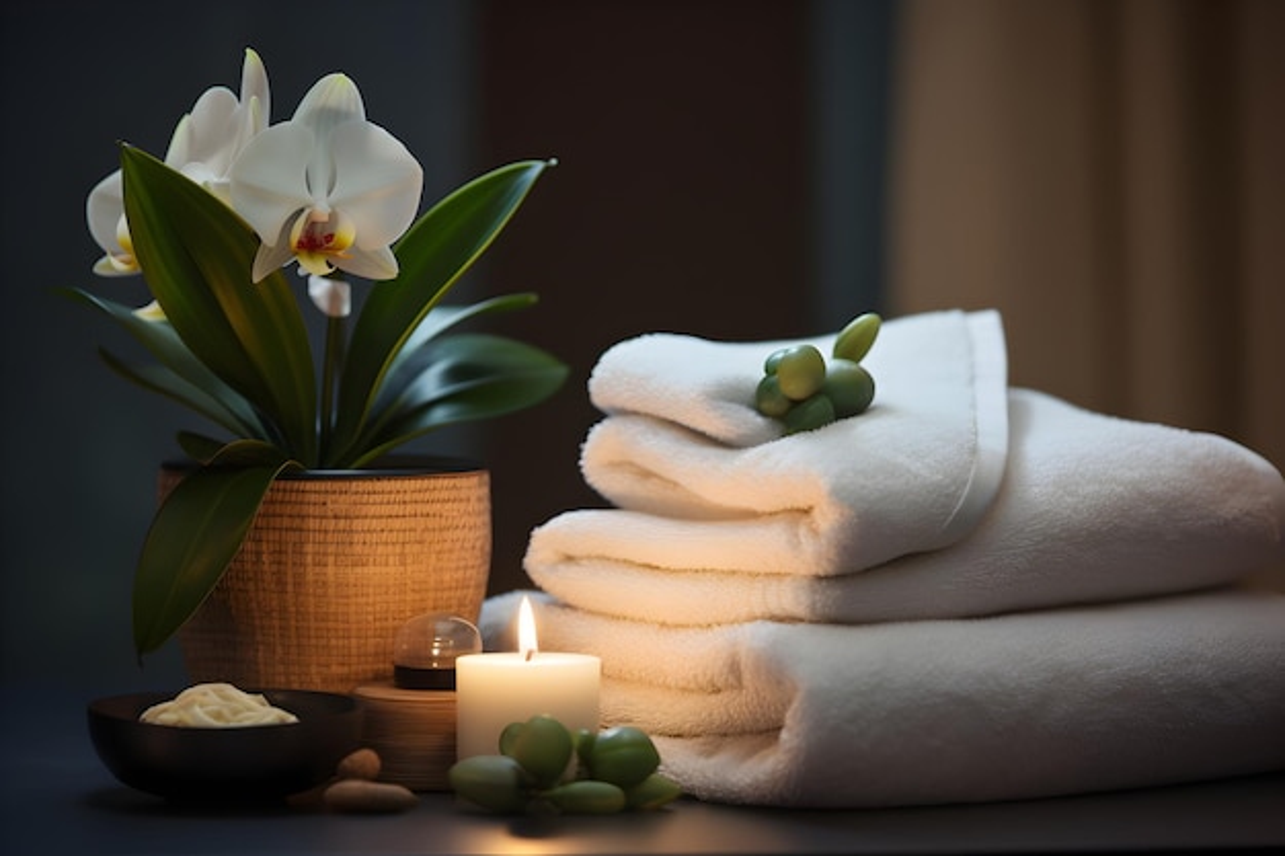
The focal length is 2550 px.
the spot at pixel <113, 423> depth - 1.65 m
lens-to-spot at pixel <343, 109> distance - 1.23 m
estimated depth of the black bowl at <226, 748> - 1.11 m
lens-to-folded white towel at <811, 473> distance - 1.16 m
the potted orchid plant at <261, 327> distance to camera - 1.27 m
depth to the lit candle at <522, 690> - 1.17 m
